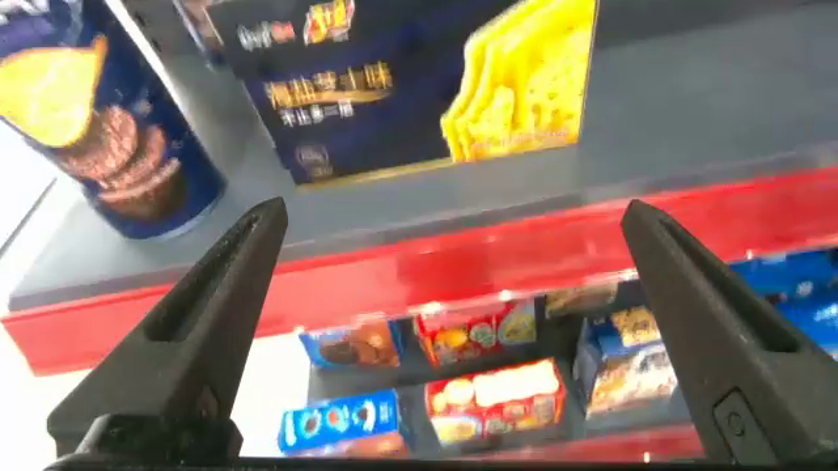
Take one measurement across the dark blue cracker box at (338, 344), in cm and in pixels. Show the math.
True size: about 12.6 cm
Edges: (304, 345), (402, 343)
Apparent size = sqrt((402 - 304)^2 + (345 - 343)^2) = 98 px
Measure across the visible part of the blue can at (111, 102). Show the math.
True size: about 6.0 cm
Edges: (43, 152), (154, 72)
Apparent size = sqrt((154 - 43)^2 + (152 - 72)^2) = 137 px
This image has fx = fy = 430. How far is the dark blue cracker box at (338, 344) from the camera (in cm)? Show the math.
Depth = focal length * true size / apparent size = 430 * 12.6 / 98 = 55.3 cm
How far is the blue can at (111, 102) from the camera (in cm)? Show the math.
Depth = focal length * true size / apparent size = 430 * 6.0 / 137 = 18.8 cm
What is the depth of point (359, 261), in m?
0.21
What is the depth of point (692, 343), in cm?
9.0
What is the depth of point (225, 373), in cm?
8.6
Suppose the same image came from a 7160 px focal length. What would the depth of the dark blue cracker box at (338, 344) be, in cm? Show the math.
Depth = focal length * true size / apparent size = 7160 * 12.6 / 98 = 920.6 cm
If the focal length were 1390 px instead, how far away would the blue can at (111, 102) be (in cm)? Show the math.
Depth = focal length * true size / apparent size = 1390 * 6.0 / 137 = 60.9 cm
